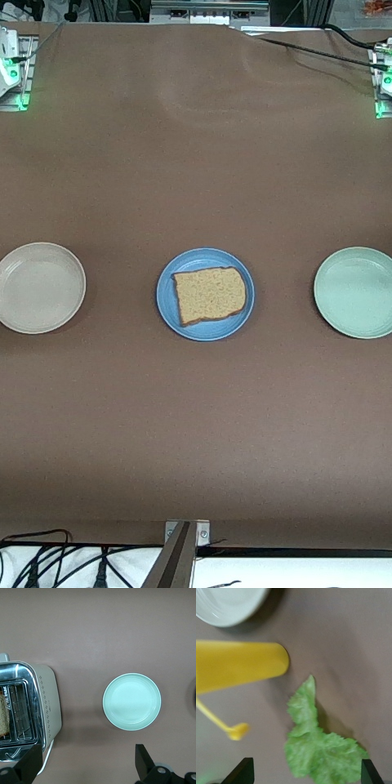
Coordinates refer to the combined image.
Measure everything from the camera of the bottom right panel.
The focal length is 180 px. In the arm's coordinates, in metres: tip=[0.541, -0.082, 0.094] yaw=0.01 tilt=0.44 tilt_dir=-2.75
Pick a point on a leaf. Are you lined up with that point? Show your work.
Leaf: at (320, 752)
Spot straight below the gripper: (341, 721)
Offset right in the picture ≈ -0.024 m
Offset up in the picture ≈ -0.044 m
Picture right, in the arm's axes = (cos(yaw), sin(yaw)) = (cos(0.01), sin(0.01)) = (1.000, 0.010)
Picture up, in the arm's axes = (-sin(yaw), cos(yaw)) = (-0.010, 1.000)
Move = offset right × picture right + offset up × picture up = -0.024 × (1.000, 0.010) + (-0.044) × (-0.010, 1.000) = (-0.024, -0.044) m
New position = tip + move = (0.541, -0.082) + (-0.024, -0.044) = (0.517, -0.126) m
Length of the move = √((-0.024)² + (-0.044)²) = 0.050 m
Lined up (within 0.02 m)? 0.050 ≥ 0.02, so no
